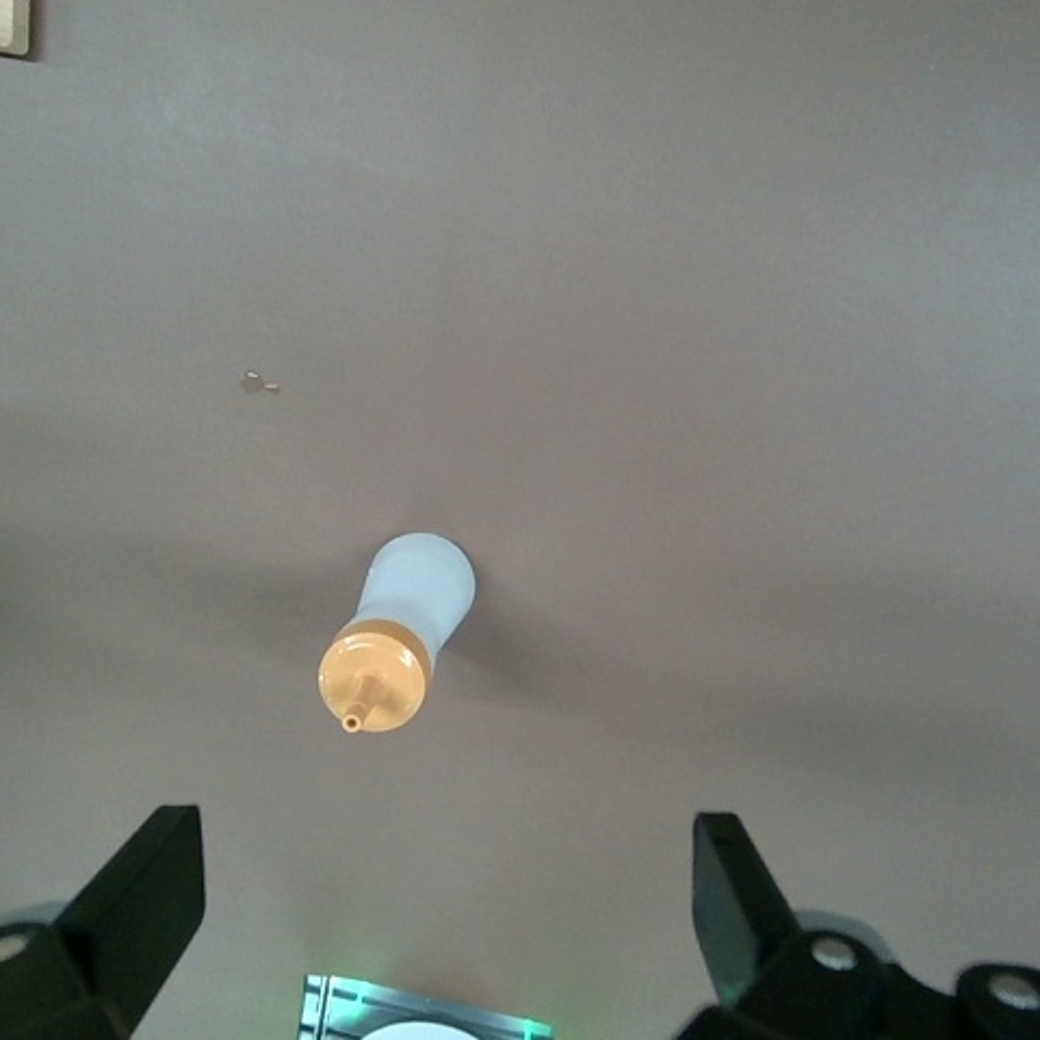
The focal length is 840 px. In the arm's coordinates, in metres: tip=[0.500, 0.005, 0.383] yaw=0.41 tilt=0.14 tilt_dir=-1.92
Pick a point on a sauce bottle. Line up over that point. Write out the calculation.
Sauce bottle: pixel (399, 642)
Where the gripper would land: (543, 488)
Error right in the picture ≈ -0.062 m
Error up in the picture ≈ -0.048 m
Picture right, in the arm's axes = (cos(yaw), sin(yaw)) = (cos(0.41), sin(0.41)) = (0.917, 0.399)
Picture up, in the arm's axes = (-sin(yaw), cos(yaw)) = (-0.399, 0.917)
Move = error right × picture right + error up × picture up = -0.062 × (0.917, 0.399) + (-0.048) × (-0.399, 0.917) = (-0.038, -0.069) m
Goal = tip + move = (0.500, 0.005) + (-0.038, -0.069) = (0.462, -0.064) m
Distance to move = √((-0.038)² + (-0.069)²) = 0.079 m
Lined up before the move (within 0.02 m)? 0.079 ≥ 0.02, so no
